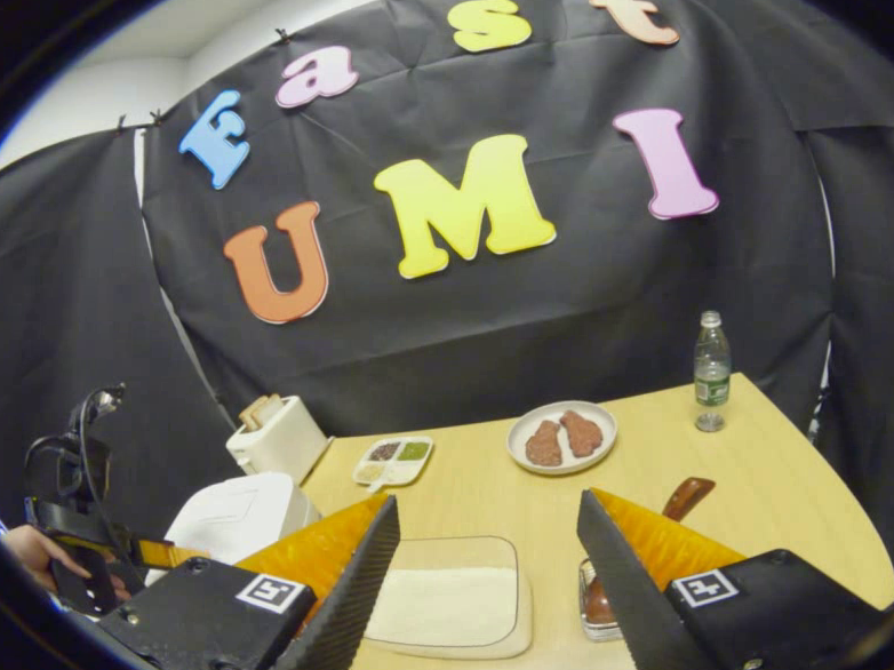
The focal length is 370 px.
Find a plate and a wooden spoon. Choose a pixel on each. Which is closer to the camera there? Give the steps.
Plate: pixel (588, 409), depth ≈ 70.1 cm
Wooden spoon: pixel (689, 493), depth ≈ 24.9 cm
Comparison: 24.9 < 70.1
Closer: wooden spoon
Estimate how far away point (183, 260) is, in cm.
78.9
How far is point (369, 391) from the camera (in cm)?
90.6
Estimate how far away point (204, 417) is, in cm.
82.4
